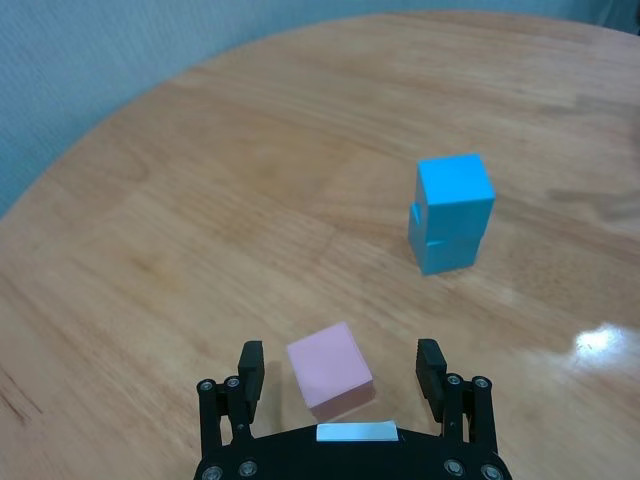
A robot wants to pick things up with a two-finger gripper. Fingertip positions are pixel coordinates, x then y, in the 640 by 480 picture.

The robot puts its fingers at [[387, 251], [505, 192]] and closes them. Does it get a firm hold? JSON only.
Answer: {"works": true}

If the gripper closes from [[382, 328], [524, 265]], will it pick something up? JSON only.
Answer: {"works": false, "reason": "misses"}

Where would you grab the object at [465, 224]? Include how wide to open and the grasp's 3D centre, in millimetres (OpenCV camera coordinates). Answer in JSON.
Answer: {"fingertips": [[395, 226], [497, 210]], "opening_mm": 55, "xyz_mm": [70, -14, 210]}

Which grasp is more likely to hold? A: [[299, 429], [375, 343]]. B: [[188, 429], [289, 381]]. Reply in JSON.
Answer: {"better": "A", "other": "finger_hits_object"}

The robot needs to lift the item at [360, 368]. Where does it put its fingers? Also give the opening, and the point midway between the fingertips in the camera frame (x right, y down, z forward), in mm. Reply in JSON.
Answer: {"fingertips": [[283, 402], [382, 356]], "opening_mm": 53, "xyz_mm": [9, 66, 191]}

